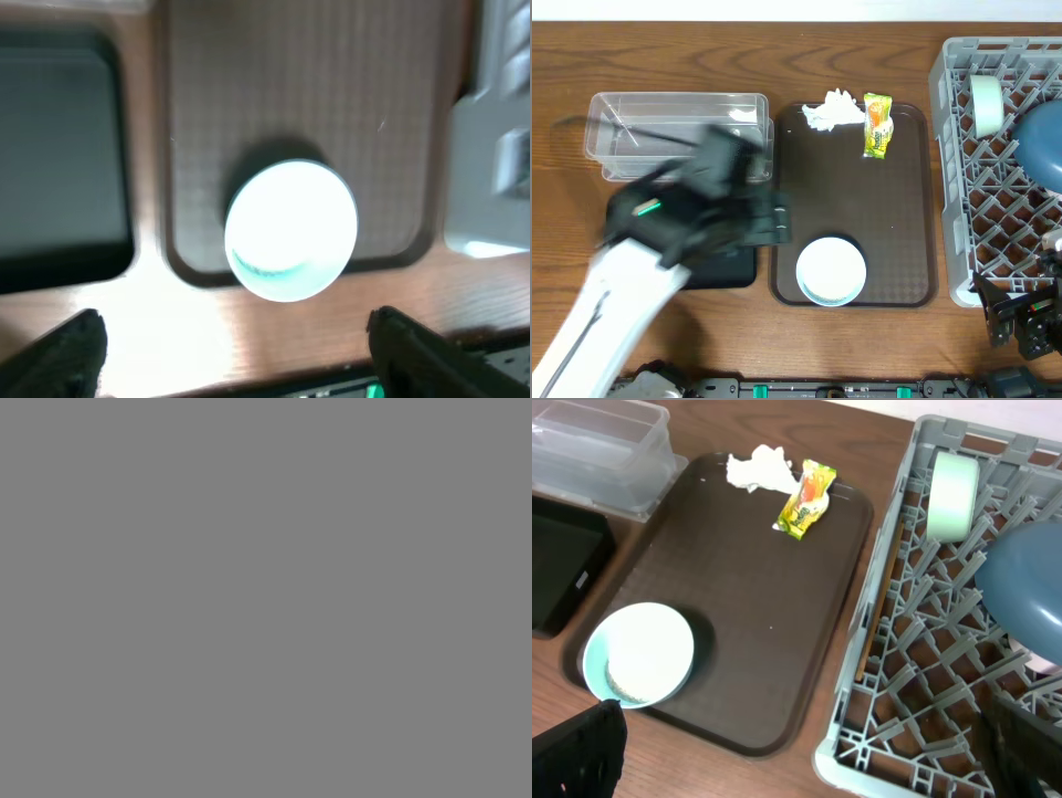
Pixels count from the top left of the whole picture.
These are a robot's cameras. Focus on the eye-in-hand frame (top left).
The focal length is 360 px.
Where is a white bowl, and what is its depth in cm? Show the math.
Pixel: (290, 230)
Opposite edges: (290, 159), (290, 302)
Size in pixels = 302 − 159 = 143 px
Physical size ≈ 12.7 cm
Depth = focal length × physical size ÷ size in pixels = 360 × 12.7 ÷ 143 = 32.0 cm
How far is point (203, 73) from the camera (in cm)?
29.9
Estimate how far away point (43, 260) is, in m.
0.288
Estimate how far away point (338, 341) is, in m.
0.384
